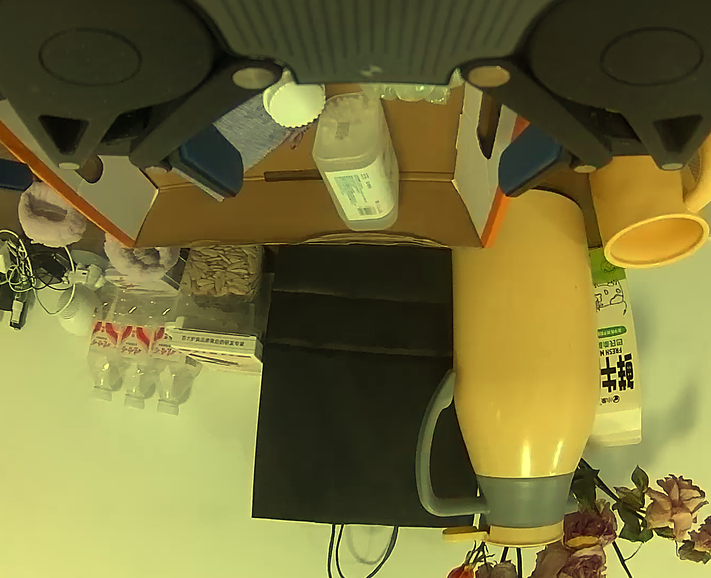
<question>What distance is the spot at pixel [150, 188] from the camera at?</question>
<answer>Roughly 35.5 centimetres</answer>
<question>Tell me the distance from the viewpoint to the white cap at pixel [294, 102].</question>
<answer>Roughly 22.9 centimetres</answer>
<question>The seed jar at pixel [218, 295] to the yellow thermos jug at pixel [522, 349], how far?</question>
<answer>Roughly 33.6 centimetres</answer>
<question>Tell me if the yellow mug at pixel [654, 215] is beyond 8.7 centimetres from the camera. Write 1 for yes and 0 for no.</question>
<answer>1</answer>
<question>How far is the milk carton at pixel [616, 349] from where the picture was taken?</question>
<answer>Roughly 36.5 centimetres</answer>
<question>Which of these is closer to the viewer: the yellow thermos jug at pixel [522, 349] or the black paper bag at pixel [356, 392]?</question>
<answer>The yellow thermos jug</answer>
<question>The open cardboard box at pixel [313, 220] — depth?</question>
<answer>Roughly 32.7 centimetres</answer>
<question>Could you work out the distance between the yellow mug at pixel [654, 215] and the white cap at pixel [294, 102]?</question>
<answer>Roughly 25.3 centimetres</answer>
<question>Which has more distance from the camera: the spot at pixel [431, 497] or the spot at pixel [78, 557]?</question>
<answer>The spot at pixel [78, 557]</answer>
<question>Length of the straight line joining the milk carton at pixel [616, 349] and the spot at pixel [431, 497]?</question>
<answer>Roughly 25.6 centimetres</answer>
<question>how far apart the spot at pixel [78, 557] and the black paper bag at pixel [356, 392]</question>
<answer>Roughly 58.7 centimetres</answer>
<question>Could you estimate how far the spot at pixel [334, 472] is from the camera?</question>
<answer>Roughly 40.4 centimetres</answer>
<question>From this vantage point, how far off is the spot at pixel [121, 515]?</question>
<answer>Roughly 47.6 centimetres</answer>
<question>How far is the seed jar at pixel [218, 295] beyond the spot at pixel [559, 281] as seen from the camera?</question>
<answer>Roughly 15.4 centimetres</answer>
